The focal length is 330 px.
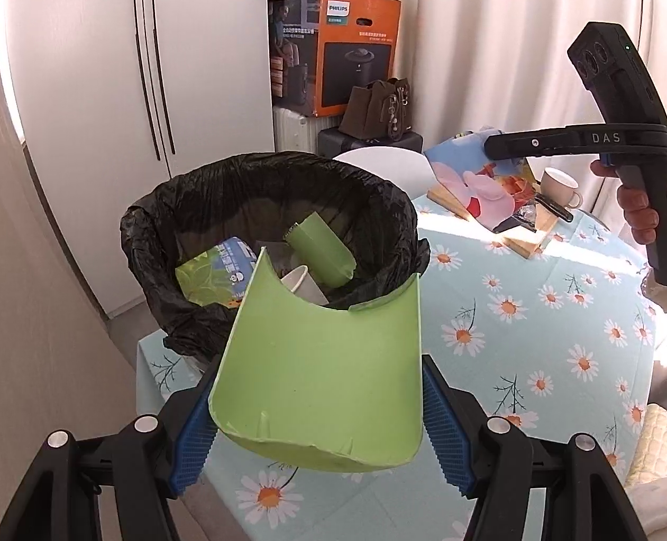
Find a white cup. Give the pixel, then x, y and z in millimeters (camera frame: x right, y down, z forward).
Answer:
(559, 185), at (540, -205, 622)

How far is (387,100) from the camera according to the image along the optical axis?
1060 millimetres

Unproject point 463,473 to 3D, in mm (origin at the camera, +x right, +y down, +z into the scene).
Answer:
(33, 50, 65)

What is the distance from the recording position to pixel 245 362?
0.10 meters

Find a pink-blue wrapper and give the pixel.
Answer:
[474, 182]

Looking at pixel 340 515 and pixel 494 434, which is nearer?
pixel 494 434

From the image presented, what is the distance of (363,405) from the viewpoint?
10.4cm

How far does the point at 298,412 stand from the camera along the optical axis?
0.324ft

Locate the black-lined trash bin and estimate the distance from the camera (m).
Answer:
(152, 230), 0.250 m

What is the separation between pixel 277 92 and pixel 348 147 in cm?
44.0

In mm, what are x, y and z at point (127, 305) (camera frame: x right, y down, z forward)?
(-955, 157, 1289)

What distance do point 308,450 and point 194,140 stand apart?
4.260 ft

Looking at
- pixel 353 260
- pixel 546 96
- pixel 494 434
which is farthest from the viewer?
pixel 546 96

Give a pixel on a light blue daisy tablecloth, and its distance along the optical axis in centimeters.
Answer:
(508,314), 43.0 centimeters

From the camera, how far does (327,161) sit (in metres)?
0.35

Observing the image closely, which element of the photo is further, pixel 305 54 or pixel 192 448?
pixel 305 54

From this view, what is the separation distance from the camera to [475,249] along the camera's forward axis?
21.17 inches

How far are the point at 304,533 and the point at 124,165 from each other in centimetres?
122.7

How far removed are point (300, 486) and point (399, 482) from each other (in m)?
0.10

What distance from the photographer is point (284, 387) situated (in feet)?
0.35

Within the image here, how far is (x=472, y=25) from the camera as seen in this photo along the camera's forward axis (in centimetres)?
87.1
